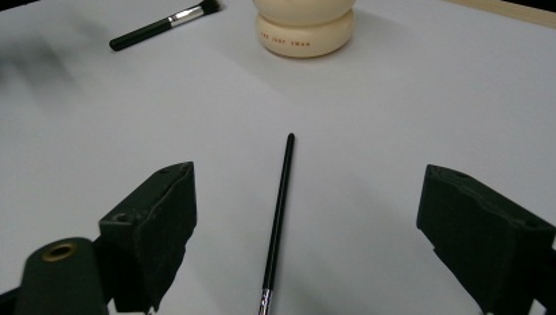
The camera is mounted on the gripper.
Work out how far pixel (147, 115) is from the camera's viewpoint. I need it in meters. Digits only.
0.256
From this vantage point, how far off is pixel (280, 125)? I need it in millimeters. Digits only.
231
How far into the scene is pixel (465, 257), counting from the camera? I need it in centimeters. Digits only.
7.8
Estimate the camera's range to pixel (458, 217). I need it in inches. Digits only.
3.1
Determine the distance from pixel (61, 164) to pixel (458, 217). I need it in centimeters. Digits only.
26.3
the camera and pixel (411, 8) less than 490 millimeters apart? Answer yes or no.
yes
